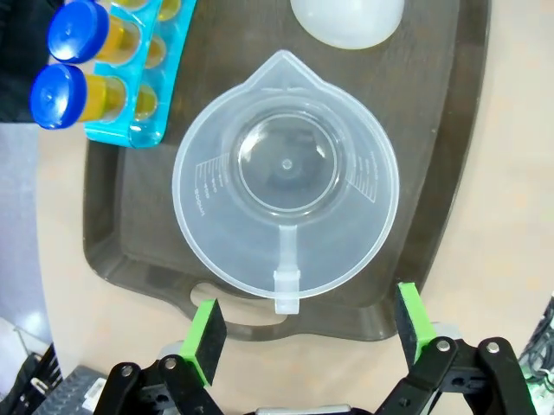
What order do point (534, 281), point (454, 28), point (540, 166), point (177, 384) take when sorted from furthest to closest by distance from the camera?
point (534, 281), point (540, 166), point (454, 28), point (177, 384)

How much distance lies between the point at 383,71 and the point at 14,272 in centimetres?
205.1

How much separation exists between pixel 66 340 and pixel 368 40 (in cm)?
44.8

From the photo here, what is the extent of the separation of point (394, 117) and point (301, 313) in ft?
0.59

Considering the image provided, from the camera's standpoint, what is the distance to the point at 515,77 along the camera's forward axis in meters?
0.21

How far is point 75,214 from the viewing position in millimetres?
258

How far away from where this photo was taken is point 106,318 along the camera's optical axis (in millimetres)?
290

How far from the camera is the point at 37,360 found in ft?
4.76

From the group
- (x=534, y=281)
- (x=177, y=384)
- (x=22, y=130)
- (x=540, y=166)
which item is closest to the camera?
(x=177, y=384)

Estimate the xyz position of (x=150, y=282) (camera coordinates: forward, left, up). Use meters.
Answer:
(0.255, 0.113, -0.061)

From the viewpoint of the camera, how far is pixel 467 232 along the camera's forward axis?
9.93 inches

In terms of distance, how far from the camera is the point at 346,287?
267 mm

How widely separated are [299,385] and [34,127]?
1.57 meters

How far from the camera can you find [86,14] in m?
0.11

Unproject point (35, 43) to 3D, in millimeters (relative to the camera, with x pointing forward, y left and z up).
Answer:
(275, 319, 220)

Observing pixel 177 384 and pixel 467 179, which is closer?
pixel 177 384

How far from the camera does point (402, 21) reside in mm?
202

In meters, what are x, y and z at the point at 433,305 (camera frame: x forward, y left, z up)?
(0.273, -0.151, -0.091)

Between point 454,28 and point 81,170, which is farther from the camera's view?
point 81,170

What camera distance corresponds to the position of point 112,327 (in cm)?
29.3

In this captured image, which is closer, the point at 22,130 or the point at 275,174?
the point at 275,174

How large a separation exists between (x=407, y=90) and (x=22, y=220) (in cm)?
178.3

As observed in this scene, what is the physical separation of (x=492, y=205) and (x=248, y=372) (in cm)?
29.5
